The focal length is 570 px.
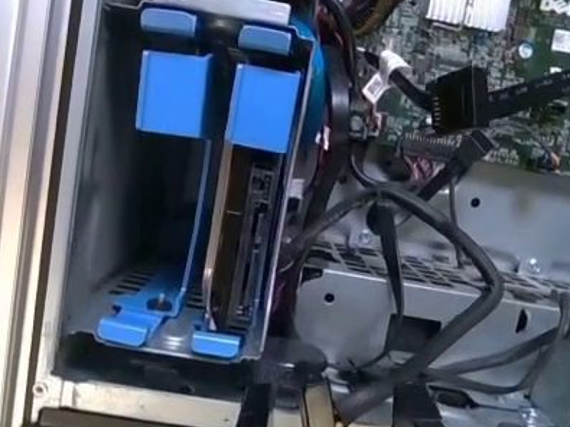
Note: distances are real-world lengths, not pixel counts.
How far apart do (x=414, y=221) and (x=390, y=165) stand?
37 mm

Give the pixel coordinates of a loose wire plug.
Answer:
(315, 421)

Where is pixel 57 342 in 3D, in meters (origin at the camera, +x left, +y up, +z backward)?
(0.074, -0.042, -0.185)

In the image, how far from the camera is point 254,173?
19.6 cm

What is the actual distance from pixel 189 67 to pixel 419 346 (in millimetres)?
160

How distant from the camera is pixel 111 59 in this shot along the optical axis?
19.3cm

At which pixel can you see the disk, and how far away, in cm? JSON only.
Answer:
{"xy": [240, 238], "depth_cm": 19.9}

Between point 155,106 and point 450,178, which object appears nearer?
point 155,106

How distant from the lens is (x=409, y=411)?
0.132 meters

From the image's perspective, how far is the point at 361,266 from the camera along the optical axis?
278 millimetres

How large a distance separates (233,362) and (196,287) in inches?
2.18

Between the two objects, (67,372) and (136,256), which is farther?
(136,256)

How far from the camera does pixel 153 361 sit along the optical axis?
19.5 cm

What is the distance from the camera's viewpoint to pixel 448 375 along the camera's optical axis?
241 mm

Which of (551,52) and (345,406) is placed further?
(551,52)

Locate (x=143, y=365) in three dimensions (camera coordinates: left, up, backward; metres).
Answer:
(0.048, -0.052, -0.193)

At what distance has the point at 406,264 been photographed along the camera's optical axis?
30.5 centimetres

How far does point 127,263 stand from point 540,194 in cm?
24.2

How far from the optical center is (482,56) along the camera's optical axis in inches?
12.60
